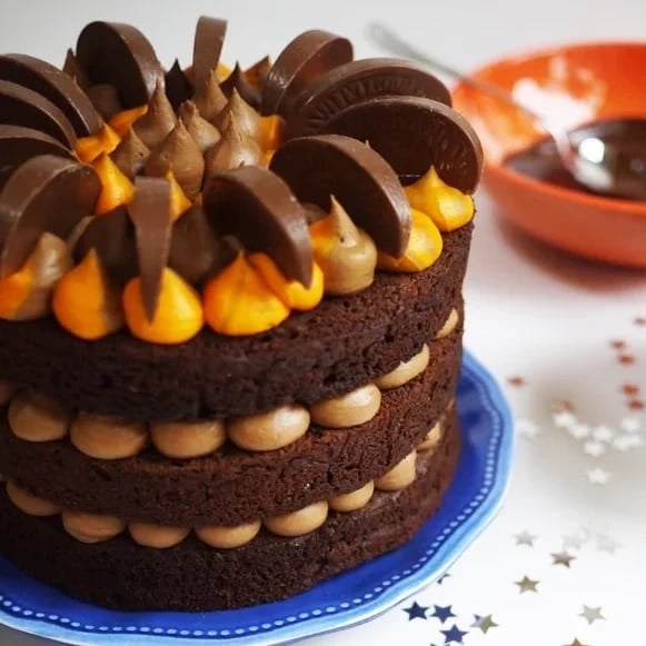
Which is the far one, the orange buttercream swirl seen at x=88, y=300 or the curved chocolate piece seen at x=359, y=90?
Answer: curved chocolate piece
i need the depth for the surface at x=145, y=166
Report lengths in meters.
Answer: 0.521
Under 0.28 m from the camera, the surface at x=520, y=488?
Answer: No
